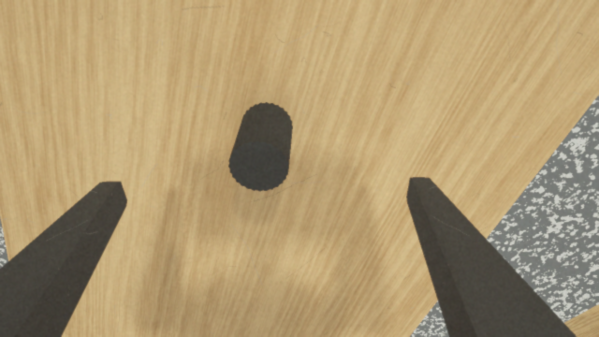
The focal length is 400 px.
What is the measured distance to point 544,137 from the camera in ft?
0.49

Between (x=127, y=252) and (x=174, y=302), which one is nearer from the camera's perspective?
(x=127, y=252)

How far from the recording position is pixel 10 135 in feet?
0.52

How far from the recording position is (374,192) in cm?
16.8

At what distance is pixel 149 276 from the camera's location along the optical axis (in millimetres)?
204

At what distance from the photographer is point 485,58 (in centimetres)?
13.5

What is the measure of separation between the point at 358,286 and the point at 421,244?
0.12 meters

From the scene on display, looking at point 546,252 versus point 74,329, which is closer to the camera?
point 546,252

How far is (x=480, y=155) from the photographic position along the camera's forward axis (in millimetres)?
156

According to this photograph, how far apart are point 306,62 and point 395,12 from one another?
33 mm

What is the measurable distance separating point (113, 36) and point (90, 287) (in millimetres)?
140

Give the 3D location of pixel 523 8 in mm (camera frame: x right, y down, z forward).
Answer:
(71, -50, 125)

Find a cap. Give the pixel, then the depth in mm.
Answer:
[262, 148], 124 mm

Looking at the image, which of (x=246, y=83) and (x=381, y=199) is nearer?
(x=246, y=83)

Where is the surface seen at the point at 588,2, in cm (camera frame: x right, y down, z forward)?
(9.0, -5.2, 12.4)

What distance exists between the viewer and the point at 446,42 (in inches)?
5.19

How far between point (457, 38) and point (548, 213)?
0.09 m

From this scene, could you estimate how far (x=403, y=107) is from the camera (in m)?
0.15
